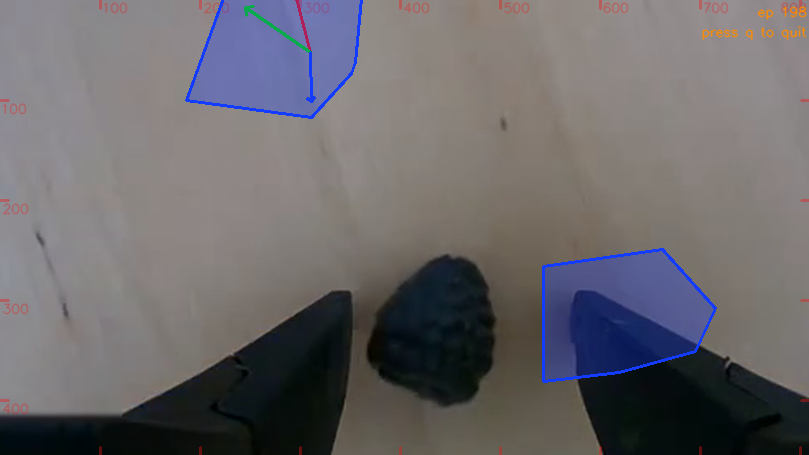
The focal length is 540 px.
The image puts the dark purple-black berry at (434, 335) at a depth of 10 centimeters.
